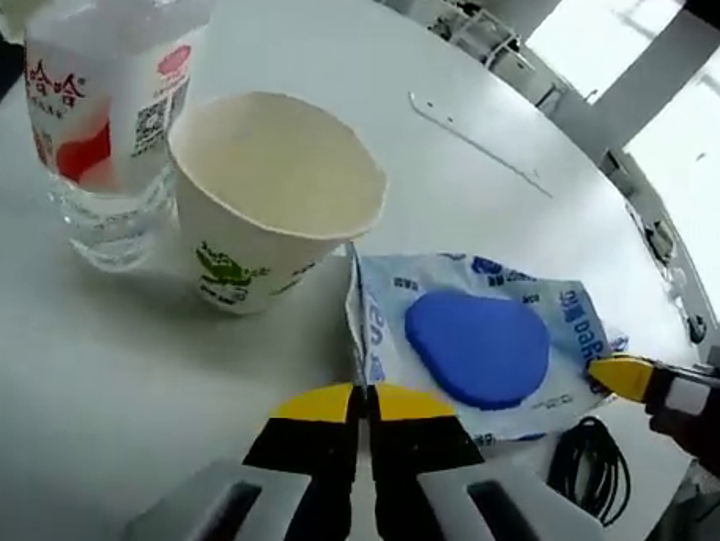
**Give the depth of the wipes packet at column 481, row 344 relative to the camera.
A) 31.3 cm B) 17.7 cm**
B)

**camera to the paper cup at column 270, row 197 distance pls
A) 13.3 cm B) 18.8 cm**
A)

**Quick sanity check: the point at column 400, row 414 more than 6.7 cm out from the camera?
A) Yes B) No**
A)

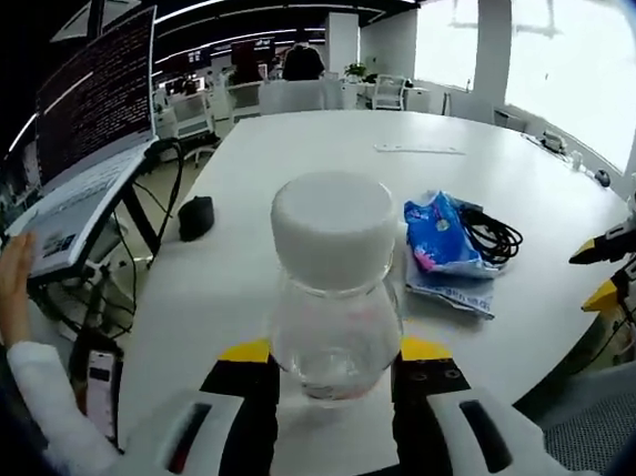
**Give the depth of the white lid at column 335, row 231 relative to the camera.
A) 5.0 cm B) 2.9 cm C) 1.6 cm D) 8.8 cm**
A)

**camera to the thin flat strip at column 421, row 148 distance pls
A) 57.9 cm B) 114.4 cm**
A)

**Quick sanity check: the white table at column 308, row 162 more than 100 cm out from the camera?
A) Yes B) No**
B)

